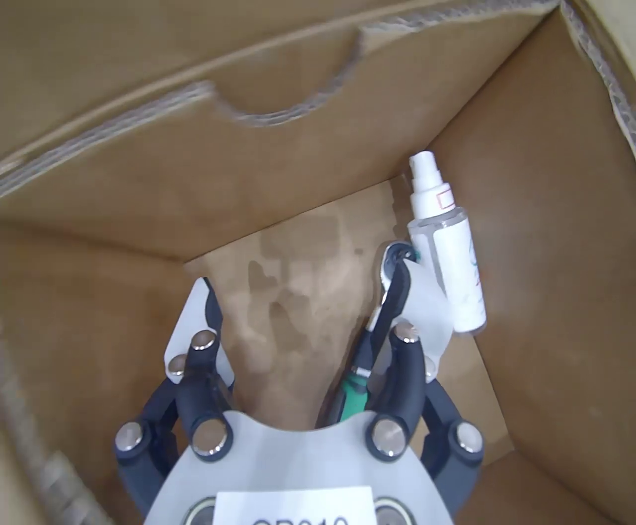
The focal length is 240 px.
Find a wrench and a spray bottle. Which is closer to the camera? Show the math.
Wrench: at (395, 284), depth ≈ 10.2 cm
Spray bottle: at (448, 264), depth ≈ 16.1 cm
Comparison: 10.2 < 16.1
Closer: wrench
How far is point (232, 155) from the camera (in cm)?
9.7
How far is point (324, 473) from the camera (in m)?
0.05
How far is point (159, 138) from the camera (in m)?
0.07
